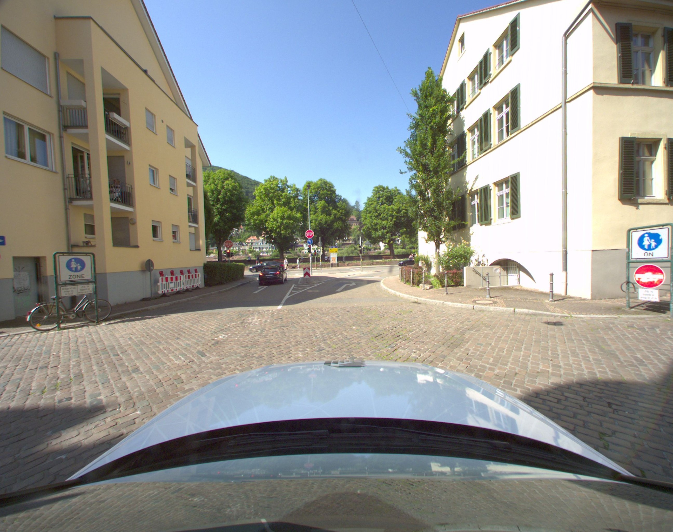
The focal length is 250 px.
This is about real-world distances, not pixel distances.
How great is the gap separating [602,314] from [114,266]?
54.2ft

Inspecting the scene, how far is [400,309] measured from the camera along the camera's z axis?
7.97m

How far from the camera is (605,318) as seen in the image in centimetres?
608

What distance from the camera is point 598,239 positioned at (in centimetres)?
778

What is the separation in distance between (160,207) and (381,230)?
38.5 metres

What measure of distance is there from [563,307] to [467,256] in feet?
18.1

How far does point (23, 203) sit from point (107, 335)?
6709 millimetres

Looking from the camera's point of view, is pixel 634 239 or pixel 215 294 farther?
pixel 215 294

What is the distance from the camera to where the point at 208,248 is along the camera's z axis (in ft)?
91.0

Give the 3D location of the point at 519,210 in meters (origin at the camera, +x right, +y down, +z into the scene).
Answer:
(7.35, -2.20, 10.39)

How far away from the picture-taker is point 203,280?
17851 mm

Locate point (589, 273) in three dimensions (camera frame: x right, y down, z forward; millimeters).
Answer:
(7729, 285, 7832)

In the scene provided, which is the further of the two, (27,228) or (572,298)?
(27,228)

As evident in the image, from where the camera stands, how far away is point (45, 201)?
908 centimetres

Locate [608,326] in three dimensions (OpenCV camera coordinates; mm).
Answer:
(5783, 1321, 5452)

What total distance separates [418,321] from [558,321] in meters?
3.20

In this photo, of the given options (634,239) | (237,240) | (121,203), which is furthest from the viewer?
(237,240)

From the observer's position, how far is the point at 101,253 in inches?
394

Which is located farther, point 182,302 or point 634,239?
point 182,302

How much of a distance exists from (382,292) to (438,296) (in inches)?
138

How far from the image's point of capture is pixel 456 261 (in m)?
12.3

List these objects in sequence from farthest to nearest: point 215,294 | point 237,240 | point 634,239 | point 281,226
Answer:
point 281,226 > point 237,240 > point 215,294 > point 634,239

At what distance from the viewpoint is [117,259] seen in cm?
1055
